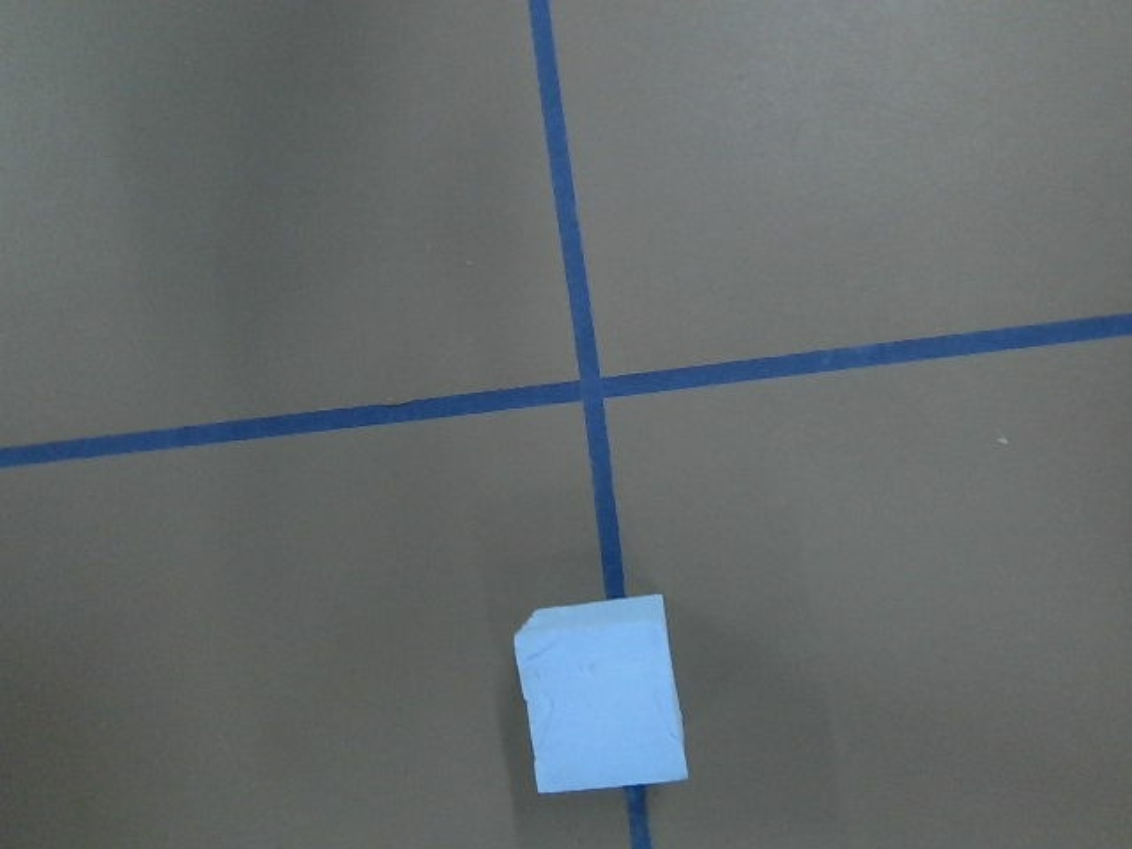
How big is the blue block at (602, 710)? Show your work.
Actual size ~ 6.9 cm
Opposite edges: (585, 604), (614, 785)
Size in the image = sqrt((614 - 585)**2 + (785 - 604)**2) = 183 px
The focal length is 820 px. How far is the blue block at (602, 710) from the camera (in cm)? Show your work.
Distance from the camera = focal length * actual size / size in the image = 820 * 6.9 / 183 = 30.9 cm
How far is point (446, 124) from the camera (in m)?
0.388
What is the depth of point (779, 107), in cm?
37.1
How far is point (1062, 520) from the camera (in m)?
0.353
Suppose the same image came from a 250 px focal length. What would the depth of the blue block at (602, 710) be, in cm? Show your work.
Distance from the camera = focal length * actual size / size in the image = 250 * 6.9 / 183 = 9.4 cm
